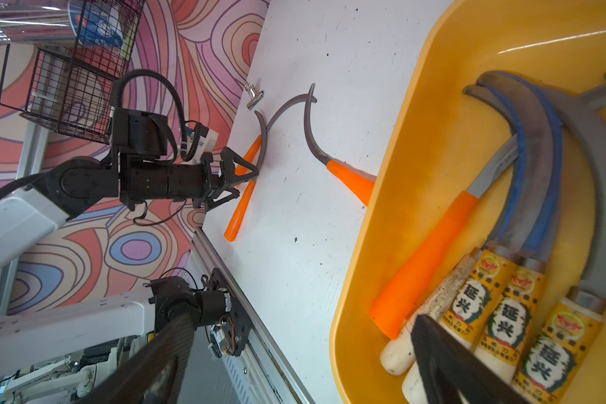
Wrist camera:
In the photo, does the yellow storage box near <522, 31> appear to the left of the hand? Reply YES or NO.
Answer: NO
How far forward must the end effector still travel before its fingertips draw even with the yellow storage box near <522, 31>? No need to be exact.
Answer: About 18 centimetres.
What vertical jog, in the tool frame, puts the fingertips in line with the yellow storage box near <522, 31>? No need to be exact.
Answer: Up by 12 centimetres.
